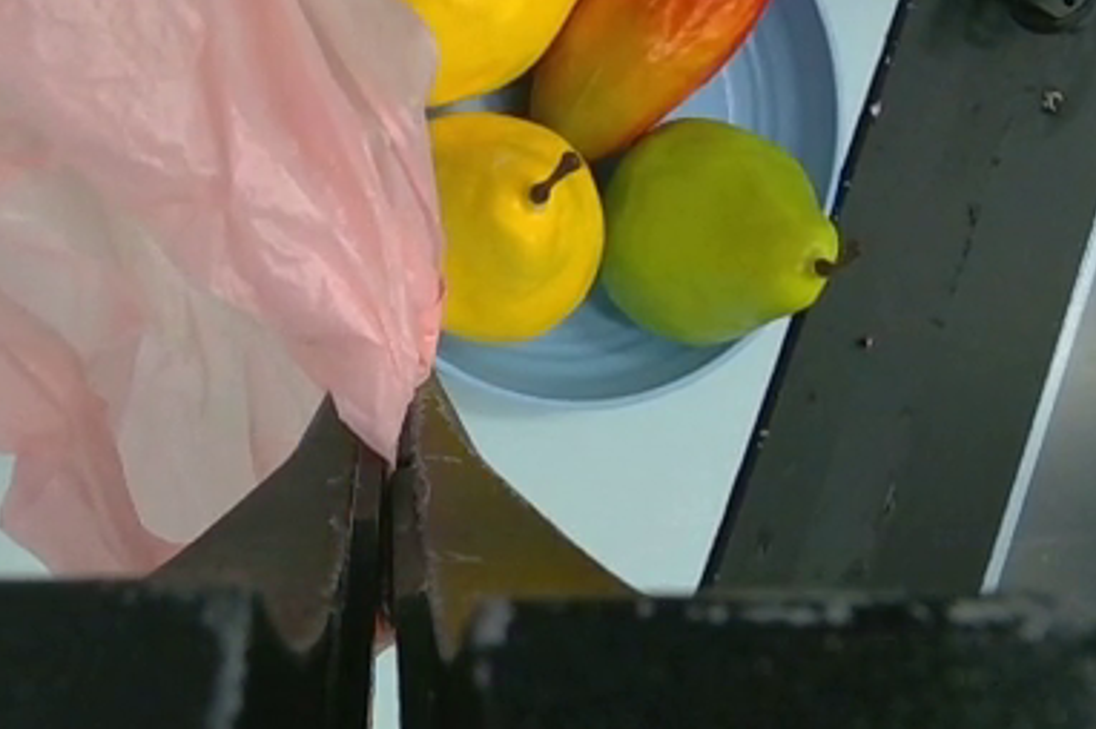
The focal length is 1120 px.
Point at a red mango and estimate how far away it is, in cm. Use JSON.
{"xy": [672, 7], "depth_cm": 34.4}
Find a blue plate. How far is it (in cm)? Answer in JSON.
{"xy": [807, 78], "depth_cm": 40.4}
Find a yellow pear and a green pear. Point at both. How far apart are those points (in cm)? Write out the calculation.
Yellow pear: pixel (512, 228), depth ≈ 30.2 cm
Green pear: pixel (712, 231), depth ≈ 33.2 cm
Gap in the image plane ≈ 6.3 cm
Depth gap = 33.2 - 30.2 = 3.0 cm
Straight-line distance = √(gap in the image plane² + depth gap²) = √(6.3² + 3.0²) = 7.0 cm
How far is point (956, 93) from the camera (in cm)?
44.3
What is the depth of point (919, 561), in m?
0.439
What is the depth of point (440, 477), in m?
0.104
